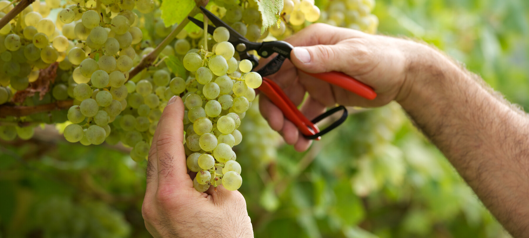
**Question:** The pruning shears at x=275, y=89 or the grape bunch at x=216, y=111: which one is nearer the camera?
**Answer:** the grape bunch

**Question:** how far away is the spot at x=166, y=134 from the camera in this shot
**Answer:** 32.6 centimeters

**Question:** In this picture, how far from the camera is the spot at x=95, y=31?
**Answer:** 32.7 centimeters

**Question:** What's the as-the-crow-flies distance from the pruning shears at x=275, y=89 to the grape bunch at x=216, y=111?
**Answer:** 15.2 centimeters

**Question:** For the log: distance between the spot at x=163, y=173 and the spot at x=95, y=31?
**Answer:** 11.6 centimeters

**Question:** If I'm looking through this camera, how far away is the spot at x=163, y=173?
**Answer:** 32.2 centimeters

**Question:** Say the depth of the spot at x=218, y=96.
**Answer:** 33.7 centimeters

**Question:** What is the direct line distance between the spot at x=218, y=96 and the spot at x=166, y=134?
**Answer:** 4.8 centimeters

